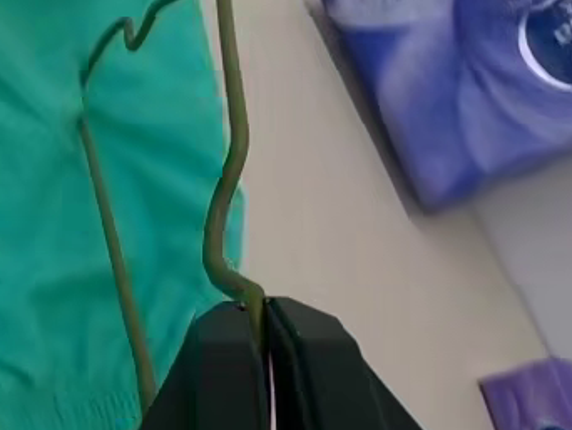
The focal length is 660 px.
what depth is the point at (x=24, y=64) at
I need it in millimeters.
250 millimeters

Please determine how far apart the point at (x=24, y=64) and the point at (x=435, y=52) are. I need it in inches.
16.5 inches

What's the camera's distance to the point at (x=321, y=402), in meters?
0.071 meters

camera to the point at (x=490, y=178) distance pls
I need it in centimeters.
57.5 centimeters

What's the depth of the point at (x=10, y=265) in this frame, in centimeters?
20.6 centimeters

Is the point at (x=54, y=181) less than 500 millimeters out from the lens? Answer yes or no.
yes

